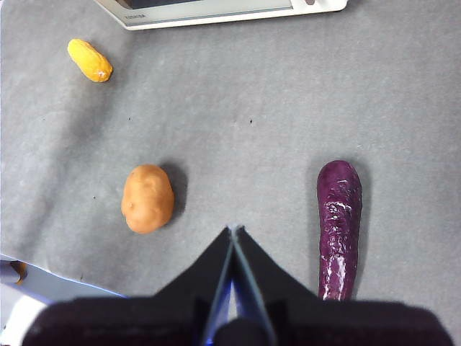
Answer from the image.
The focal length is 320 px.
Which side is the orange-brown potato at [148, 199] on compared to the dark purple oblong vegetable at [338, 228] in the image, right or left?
left
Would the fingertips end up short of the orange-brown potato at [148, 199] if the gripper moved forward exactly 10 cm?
Yes
